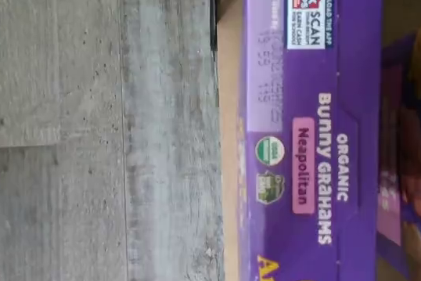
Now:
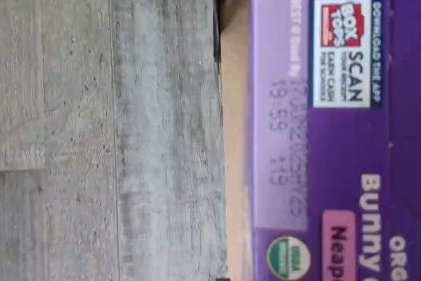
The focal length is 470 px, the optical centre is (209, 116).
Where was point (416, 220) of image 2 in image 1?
[355, 123]
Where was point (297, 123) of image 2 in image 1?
[276, 60]
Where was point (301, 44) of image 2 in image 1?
[279, 6]
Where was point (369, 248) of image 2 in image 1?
[323, 142]
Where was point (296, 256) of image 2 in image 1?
[275, 149]
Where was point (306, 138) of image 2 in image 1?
[282, 70]
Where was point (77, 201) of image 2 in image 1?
[89, 173]
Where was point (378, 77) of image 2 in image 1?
[330, 29]
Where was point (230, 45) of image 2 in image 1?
[225, 31]
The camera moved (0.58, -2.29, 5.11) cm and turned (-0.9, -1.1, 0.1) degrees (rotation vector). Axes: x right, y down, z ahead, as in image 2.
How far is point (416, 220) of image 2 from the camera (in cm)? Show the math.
Match in image 1: (355, 123)
Lens distortion: small
Corrected for the turn = (355, 123) rotated by (0.9, 1.1, -0.1) degrees = (365, 115)
Shift in y = 115 - 220 = -105 px
Pixels from centre = 115 - 116 = -1 px
Depth = (focal length · move down - pixels from centre · move ahead) / shift = (470 · (-2.29) - (-1) · 5.11) / (-105) = (-1076.3 - (-5.11)) / (-105) = -1071.19 / (-105) = 10.2 cm
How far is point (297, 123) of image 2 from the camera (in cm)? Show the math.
Match in image 1: (276, 60)
Lens distortion: small
Corrected for the turn = (276, 60) rotated by (0.9, 1.1, -0.1) degrees = (285, 52)
Shift in y = 52 - 123 = -71 px
Pixels from centre = 52 - 116 = -64 px
Depth = (focal length · move down - pixels from centre · move ahead) / shift = (470 · (-2.29) - (-64) · 5.11) / (-71) = (-1076.3 - (-327.04)) / (-71) = -749.26 / (-71) = 10.6 cm
